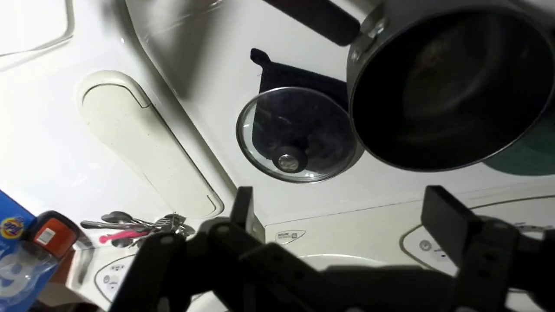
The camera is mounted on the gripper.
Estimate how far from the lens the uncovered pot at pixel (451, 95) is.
42.3 centimeters.

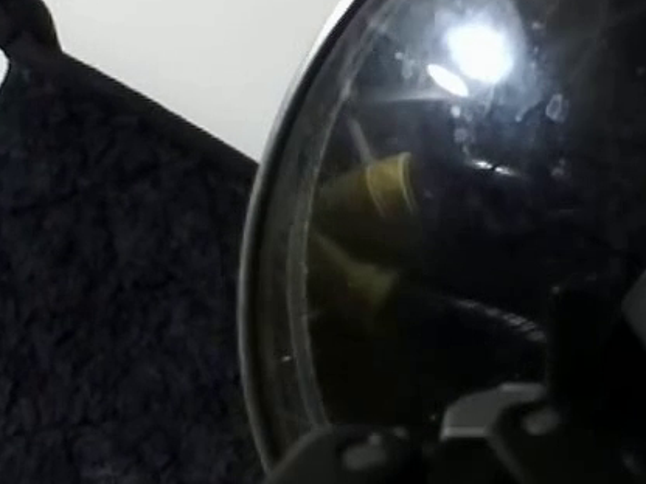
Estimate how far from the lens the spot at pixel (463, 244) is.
20.7 centimeters.

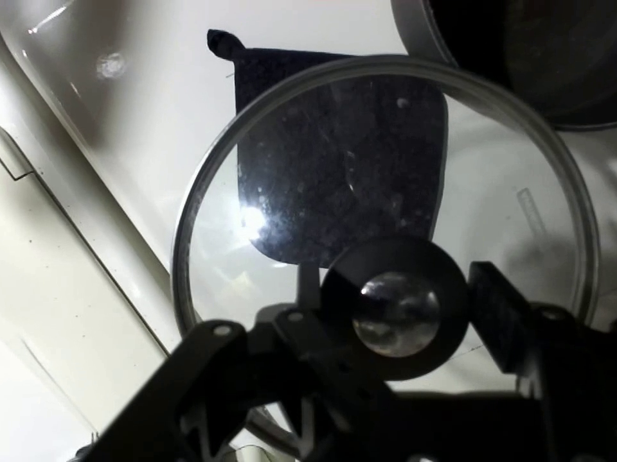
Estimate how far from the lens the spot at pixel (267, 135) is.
19.8 centimeters.

